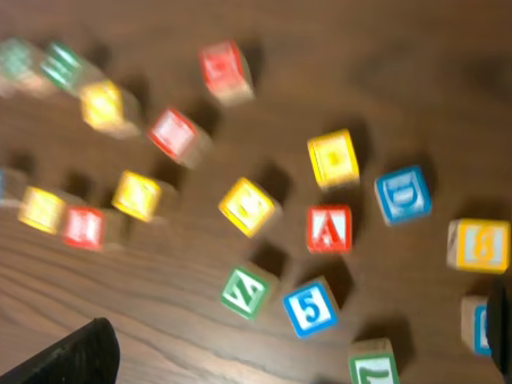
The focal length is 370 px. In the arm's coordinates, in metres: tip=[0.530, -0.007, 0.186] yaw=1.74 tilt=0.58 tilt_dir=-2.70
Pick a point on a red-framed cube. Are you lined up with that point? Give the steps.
Red-framed cube: at (330, 227)
Spot straight below the gripper: (334, 280)
Gap right in the picture ≈ -0.001 m
Gap up in the picture ≈ 0.039 m
Picture right, in the arm's axes = (cos(yaw), sin(yaw)) = (cos(1.74), sin(1.74)) = (-0.168, 0.986)
Picture up, in the arm's axes = (-sin(yaw), cos(yaw)) = (-0.986, -0.168)
Move = gap right * picture right + gap up * picture up = -0.001 * (-0.168, 0.986) + 0.039 * (-0.986, -0.168) = (-0.038, -0.008) m
Goal = tip + move = (0.530, -0.007) + (-0.038, -0.008) = (0.492, -0.015) m
Length of the move = sqrt((-0.038)^2 + (-0.008)^2) = 0.039 m
Lined up (within 0.02 m)? 0.039 >= 0.02, so no
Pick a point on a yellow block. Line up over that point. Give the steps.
Yellow block: at (136, 198)
Spot straight below the gripper: (334, 280)
Gap right in the picture ≈ -0.149 m
Gap up in the picture ≈ 0.060 m
Picture right, in the arm's axes = (cos(yaw), sin(yaw)) = (cos(1.74), sin(1.74)) = (-0.168, 0.986)
Picture up, in the arm's axes = (-sin(yaw), cos(yaw)) = (-0.986, -0.168)
Move = gap right * picture right + gap up * picture up = -0.149 * (-0.168, 0.986) + 0.060 * (-0.986, -0.168) = (-0.034, -0.157) m
Goal = tip + move = (0.530, -0.007) + (-0.034, -0.157) = (0.496, -0.164) m
Length of the move = sqrt((-0.034)^2 + (-0.157)^2) = 0.161 m
Lined up to begin with (within 0.02 m)? 0.161 >= 0.02, so no
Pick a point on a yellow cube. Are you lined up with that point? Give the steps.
Yellow cube: at (334, 163)
Spot straight below the gripper: (334, 280)
Gap right in the picture ≈ 0.003 m
Gap up in the picture ≈ 0.083 m
Picture right, in the arm's axes = (cos(yaw), sin(yaw)) = (cos(1.74), sin(1.74)) = (-0.168, 0.986)
Picture up, in the arm's axes = (-sin(yaw), cos(yaw)) = (-0.986, -0.168)
Move = gap right * picture right + gap up * picture up = 0.003 * (-0.168, 0.986) + 0.083 * (-0.986, -0.168) = (-0.082, -0.011) m
Goal = tip + move = (0.530, -0.007) + (-0.082, -0.011) = (0.448, -0.018) m
Length of the move = sqrt((-0.082)^2 + (-0.011)^2) = 0.083 m
Lined up (within 0.02 m)? 0.083 >= 0.02, so no
